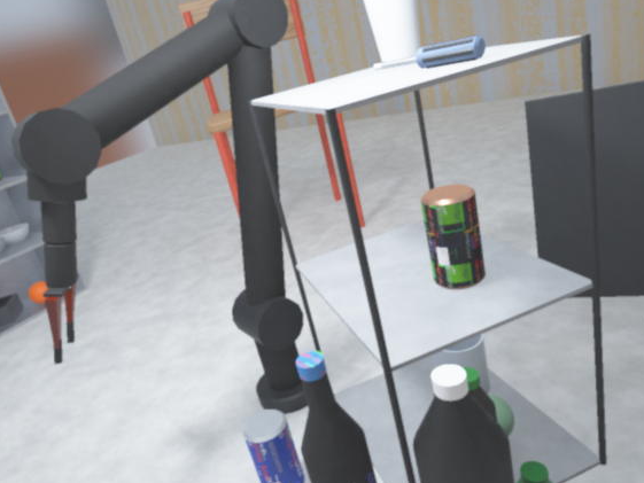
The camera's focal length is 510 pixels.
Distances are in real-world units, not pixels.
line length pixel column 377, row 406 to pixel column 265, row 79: 58.4 cm
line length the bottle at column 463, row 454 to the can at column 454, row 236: 26.3 cm
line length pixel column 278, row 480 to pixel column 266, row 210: 41.5 cm
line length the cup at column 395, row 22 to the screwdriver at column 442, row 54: 19.9 cm
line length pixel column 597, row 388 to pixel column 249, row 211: 56.0 cm
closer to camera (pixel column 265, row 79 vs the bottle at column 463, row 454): The bottle at column 463, row 454
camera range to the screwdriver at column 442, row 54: 53.1 cm
